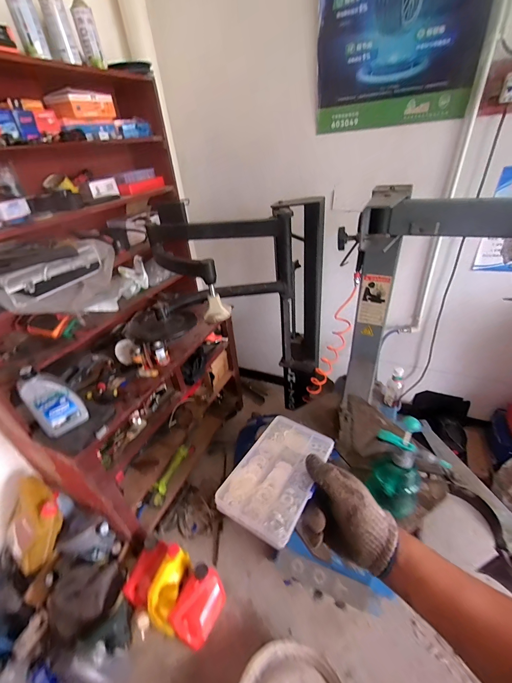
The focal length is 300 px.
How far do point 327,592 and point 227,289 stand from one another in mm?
1244

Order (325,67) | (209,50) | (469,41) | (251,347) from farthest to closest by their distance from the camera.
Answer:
1. (251,347)
2. (209,50)
3. (325,67)
4. (469,41)

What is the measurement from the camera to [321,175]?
1.47 metres

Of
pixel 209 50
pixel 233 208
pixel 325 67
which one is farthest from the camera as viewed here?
pixel 233 208

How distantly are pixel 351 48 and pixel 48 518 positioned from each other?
209.6 cm

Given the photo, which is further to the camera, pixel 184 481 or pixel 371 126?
pixel 184 481

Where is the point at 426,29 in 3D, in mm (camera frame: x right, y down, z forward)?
(595, -1088, 1038)

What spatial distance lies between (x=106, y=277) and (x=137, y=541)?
3.728 ft

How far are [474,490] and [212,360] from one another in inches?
54.57

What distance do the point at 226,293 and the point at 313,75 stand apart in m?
0.98

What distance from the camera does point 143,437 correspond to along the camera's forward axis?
1295 millimetres

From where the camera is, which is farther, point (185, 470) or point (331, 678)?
point (185, 470)

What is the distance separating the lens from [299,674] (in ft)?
3.39

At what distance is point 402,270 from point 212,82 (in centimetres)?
139.6

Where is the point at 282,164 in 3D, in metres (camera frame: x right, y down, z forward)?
(0.147, -0.965, 1.624)

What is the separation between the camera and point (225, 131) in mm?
1722

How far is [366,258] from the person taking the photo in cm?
110.8

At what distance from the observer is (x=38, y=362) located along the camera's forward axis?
1016 mm

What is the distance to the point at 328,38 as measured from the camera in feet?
3.75

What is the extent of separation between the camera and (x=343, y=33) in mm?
1122

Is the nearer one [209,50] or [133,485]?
[133,485]

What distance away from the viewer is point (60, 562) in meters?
1.14

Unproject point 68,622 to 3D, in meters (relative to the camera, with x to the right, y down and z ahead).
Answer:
(-0.638, 0.955, 1.009)
